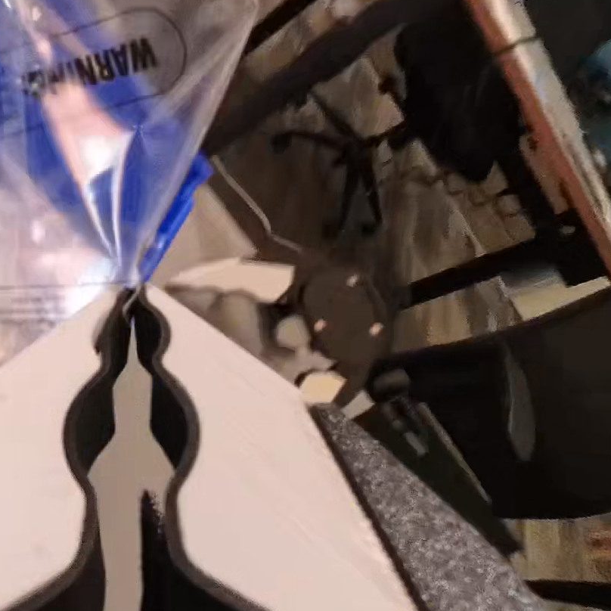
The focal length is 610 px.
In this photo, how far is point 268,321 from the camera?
1.840 ft

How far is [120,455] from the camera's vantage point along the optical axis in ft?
1.166

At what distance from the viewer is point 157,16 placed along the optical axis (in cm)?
13.1

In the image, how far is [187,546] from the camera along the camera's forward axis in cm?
7.0

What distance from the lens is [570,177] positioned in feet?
5.639

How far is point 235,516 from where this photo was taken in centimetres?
7.6

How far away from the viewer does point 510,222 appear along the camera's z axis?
438.6 centimetres

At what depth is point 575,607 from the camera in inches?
136.25

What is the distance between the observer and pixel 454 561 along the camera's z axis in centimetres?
7.6
